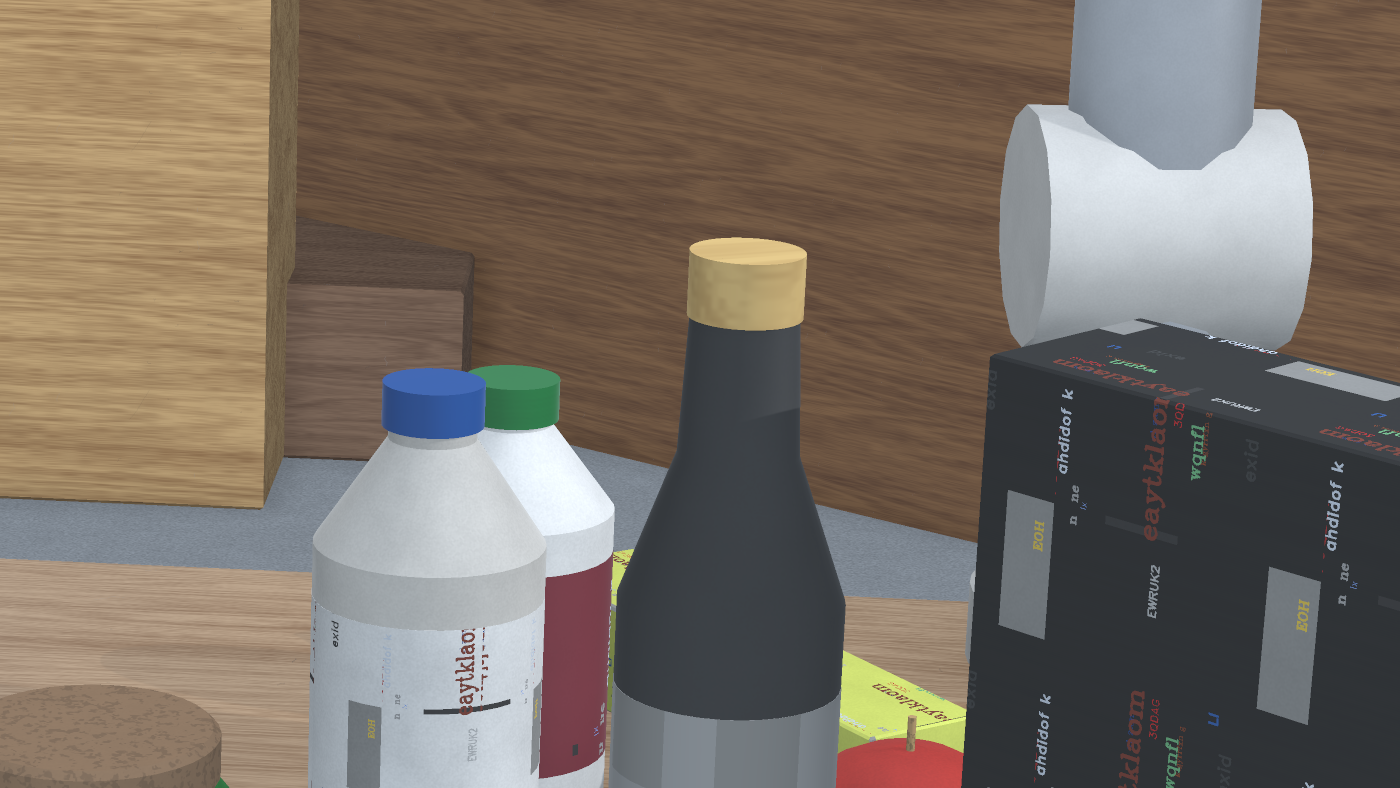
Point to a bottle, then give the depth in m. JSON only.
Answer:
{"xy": [732, 557], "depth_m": 0.973}

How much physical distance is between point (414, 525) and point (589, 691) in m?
0.140

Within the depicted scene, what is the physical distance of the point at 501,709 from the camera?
1.111m

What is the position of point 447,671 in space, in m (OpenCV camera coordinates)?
(-0.072, 0.080, 1.099)

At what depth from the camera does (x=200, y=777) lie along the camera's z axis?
990 millimetres

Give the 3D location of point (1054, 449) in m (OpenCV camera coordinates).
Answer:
(0.087, 0.014, 0.943)

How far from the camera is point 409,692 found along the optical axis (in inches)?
43.30

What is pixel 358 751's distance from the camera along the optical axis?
1.109 m

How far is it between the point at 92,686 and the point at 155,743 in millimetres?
47

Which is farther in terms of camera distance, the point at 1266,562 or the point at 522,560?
the point at 522,560

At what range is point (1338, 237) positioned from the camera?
387.1cm

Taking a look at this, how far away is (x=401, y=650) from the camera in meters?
1.097

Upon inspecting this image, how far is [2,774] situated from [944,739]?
0.348 meters

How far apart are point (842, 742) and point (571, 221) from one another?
3246 millimetres

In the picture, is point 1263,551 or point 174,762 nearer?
point 1263,551

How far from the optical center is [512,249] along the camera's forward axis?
14.724 feet

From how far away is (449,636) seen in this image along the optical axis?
109.6cm

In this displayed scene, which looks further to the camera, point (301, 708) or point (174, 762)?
point (301, 708)
